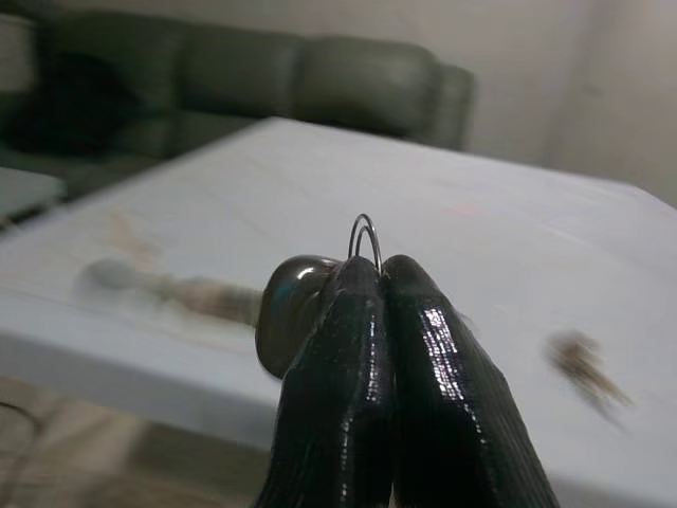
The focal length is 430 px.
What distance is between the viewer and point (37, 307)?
260mm

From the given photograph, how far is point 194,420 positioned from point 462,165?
0.754 m

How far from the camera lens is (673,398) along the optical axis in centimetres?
27.1

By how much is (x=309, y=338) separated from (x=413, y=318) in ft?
0.056

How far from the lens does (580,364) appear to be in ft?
0.944

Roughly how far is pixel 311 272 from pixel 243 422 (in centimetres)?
15.4

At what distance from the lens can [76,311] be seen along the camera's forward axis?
10.30 inches

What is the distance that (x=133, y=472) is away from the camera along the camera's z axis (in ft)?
2.970

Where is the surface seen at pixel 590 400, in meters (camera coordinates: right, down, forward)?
(0.155, 0.092, 0.259)

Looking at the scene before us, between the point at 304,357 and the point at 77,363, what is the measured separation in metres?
0.231

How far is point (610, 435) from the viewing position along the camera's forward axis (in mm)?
238

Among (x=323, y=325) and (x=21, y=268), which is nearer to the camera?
(x=323, y=325)

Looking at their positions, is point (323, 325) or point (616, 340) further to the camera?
point (616, 340)

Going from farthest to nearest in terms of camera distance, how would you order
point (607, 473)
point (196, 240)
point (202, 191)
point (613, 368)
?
point (202, 191), point (196, 240), point (613, 368), point (607, 473)

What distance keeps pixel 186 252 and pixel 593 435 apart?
1.002 feet

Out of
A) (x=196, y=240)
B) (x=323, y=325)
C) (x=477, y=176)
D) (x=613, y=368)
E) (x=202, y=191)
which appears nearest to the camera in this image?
(x=323, y=325)

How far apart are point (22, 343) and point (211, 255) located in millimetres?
141

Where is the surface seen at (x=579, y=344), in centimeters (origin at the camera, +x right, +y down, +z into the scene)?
(17.5, 6.8, 30.8)

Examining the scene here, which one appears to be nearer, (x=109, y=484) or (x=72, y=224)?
(x=72, y=224)

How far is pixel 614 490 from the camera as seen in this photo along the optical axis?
212mm

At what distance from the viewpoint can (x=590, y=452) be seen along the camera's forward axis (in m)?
0.225

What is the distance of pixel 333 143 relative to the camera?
0.849 meters

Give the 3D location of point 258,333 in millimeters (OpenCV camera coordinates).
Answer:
(-21, 22, 113)
